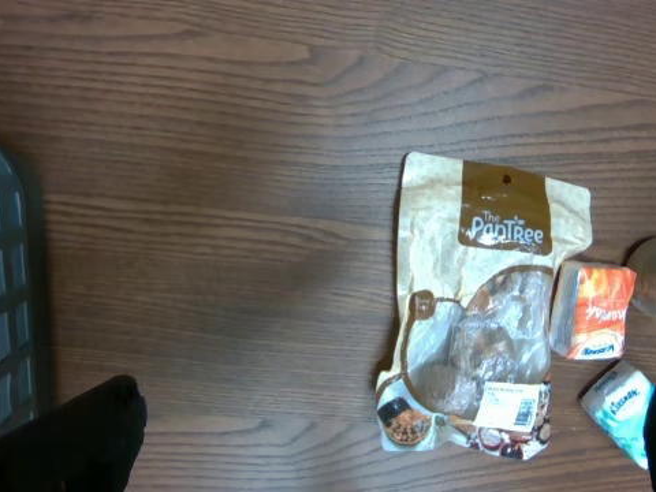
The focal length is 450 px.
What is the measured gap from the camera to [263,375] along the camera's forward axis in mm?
350

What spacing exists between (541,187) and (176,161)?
26.9cm

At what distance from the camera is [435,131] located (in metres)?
0.328

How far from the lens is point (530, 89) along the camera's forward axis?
1.064ft

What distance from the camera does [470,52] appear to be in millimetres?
320

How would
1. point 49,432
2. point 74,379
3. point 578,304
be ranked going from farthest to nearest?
point 74,379 > point 578,304 > point 49,432

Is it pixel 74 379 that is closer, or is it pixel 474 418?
pixel 474 418

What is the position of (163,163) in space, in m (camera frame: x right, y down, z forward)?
(-0.116, -0.059, 0.327)

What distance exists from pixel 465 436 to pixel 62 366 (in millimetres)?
306

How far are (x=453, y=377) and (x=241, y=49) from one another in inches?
11.12

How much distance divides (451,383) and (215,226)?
0.690ft

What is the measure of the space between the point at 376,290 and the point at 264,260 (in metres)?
0.088

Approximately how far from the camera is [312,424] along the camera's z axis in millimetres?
357

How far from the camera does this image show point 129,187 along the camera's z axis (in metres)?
0.329

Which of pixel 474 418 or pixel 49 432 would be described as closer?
pixel 49 432

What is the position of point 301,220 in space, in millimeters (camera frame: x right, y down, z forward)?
(-19, -19, 334)

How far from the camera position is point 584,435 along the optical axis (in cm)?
36.4

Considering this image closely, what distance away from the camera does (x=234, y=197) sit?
331 mm

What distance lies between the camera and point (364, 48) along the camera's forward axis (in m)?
0.319

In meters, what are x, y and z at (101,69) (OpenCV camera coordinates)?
(-0.154, -0.121, 0.318)

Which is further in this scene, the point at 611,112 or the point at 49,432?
the point at 611,112

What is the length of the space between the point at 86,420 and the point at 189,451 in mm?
317

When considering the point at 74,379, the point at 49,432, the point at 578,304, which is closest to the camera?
the point at 49,432
